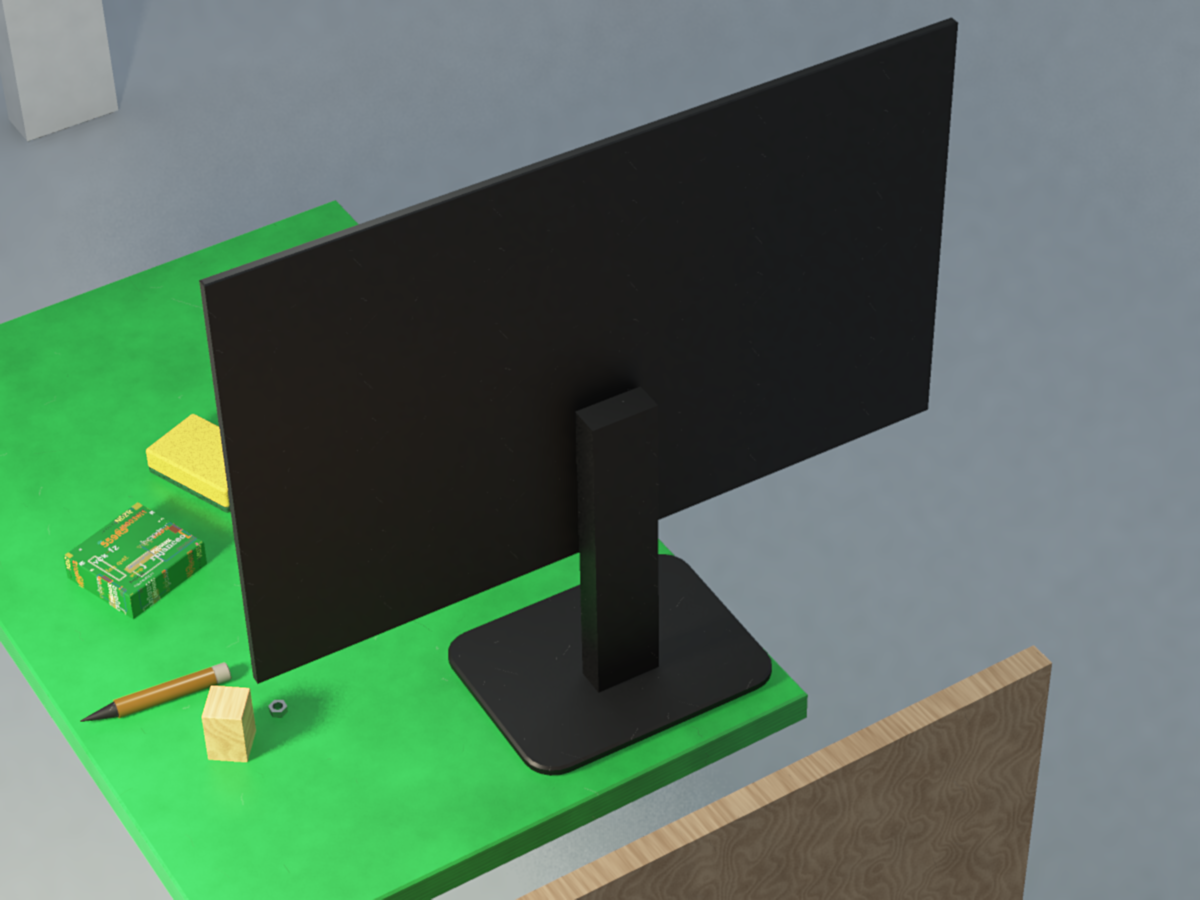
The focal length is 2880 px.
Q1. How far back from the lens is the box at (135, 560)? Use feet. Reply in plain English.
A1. About 7.7 feet from the camera.

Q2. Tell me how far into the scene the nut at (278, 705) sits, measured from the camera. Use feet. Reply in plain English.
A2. 7.4 feet, roughly.

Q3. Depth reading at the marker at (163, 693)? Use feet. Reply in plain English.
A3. 7.4 feet or so.

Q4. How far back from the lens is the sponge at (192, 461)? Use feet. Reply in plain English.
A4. About 8.0 feet from the camera.

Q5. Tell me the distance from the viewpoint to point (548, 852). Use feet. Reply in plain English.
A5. 9.6 feet or so.

